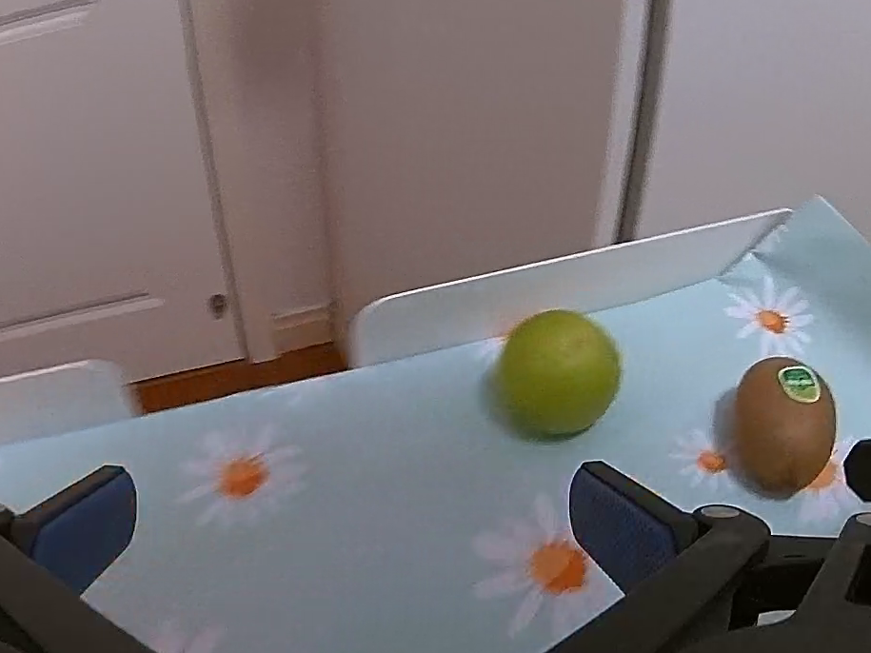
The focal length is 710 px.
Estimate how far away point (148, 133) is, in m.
1.12
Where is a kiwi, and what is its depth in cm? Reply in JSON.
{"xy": [781, 414], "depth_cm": 25.4}
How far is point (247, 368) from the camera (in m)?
1.46
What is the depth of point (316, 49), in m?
1.09
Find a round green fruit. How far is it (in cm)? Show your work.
Pixel: (560, 366)
Edge pixels: (559, 309), (559, 436)
Size in the image = 436 - 309 = 127 px
True size ≈ 5.3 cm
Depth = focal length · true size / size in the image = 710 · 5.3 / 127 = 29.6 cm
